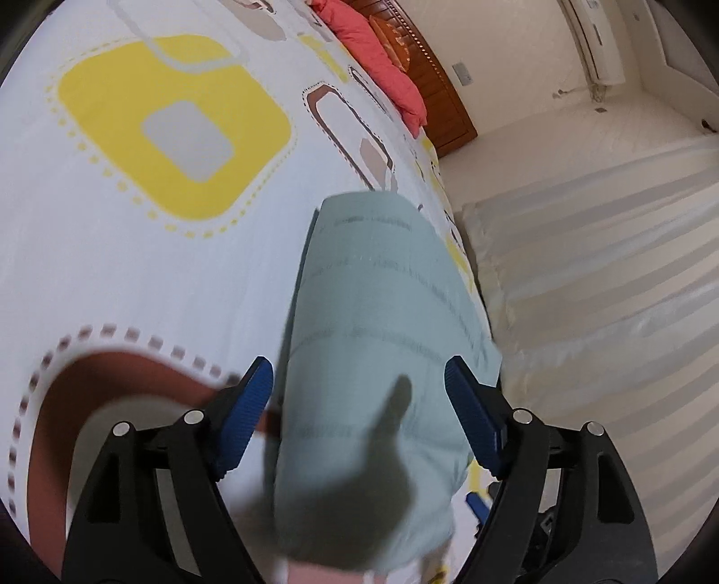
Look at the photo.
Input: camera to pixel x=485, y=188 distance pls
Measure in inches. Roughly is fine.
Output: 51 in
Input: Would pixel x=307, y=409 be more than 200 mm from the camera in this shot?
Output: Nope
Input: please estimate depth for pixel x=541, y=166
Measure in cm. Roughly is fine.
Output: 112 cm
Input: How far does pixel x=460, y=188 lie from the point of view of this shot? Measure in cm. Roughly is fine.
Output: 142 cm
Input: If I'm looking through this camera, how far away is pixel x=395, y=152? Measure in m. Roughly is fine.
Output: 0.64 m
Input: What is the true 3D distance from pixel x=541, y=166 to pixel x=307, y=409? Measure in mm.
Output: 1570 mm
